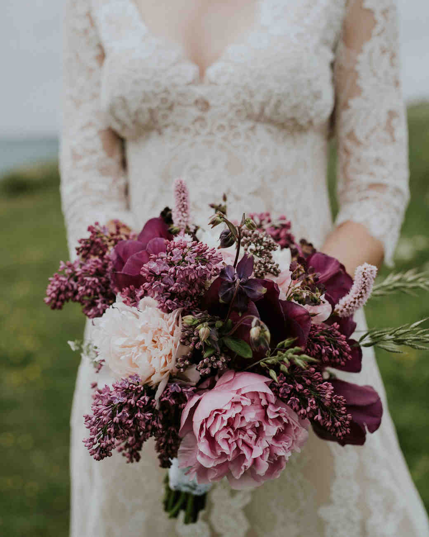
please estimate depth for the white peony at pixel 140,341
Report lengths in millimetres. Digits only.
770
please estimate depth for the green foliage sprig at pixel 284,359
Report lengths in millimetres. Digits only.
734
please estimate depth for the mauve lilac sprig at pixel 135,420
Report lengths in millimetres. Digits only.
744
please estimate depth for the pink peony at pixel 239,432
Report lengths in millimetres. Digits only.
753
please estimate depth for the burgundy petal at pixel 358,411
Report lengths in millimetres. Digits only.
852
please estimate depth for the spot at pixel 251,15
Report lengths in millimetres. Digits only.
1126
